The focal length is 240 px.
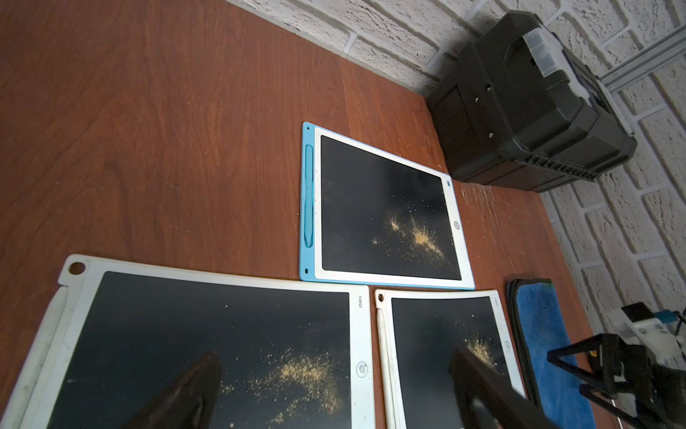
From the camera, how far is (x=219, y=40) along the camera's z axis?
29.0 cm

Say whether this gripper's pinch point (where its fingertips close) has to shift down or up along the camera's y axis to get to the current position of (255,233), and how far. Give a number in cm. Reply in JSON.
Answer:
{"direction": "up", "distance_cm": 3.9}

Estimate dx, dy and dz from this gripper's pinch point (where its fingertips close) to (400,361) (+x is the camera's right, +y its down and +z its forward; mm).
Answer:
(69, 94, 167)

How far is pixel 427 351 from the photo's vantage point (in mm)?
284

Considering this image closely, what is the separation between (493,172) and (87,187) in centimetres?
52.4

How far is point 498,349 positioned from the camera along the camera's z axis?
13.72 inches

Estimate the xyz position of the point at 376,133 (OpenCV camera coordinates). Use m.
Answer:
(0.061, -0.128, 0.377)

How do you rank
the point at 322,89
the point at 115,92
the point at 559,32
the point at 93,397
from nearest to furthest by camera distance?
1. the point at 93,397
2. the point at 115,92
3. the point at 322,89
4. the point at 559,32

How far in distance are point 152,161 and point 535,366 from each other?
0.56 m

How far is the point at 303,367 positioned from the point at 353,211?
0.17 metres

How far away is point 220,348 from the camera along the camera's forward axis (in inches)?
7.52

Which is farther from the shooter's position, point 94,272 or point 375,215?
point 375,215

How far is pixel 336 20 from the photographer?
39.1cm

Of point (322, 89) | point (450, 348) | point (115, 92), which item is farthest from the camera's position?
point (322, 89)

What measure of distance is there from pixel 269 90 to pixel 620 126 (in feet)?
2.00

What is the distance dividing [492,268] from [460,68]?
32.5 cm

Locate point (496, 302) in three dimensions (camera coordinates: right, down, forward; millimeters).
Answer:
(253, 121, 381)

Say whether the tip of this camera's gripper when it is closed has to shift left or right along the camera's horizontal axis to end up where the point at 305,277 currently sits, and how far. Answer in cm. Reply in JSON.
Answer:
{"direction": "left", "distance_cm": 3.2}

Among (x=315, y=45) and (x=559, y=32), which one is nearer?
(x=315, y=45)

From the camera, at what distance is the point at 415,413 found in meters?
0.25

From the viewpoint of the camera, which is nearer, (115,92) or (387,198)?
(115,92)

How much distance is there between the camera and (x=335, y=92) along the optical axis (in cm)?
36.1

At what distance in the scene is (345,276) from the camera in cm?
26.5

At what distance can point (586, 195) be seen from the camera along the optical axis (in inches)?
22.76

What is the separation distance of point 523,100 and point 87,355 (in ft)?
1.70

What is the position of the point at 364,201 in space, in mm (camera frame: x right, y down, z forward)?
(36, -23, 313)

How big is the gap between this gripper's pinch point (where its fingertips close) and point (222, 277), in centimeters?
15.0
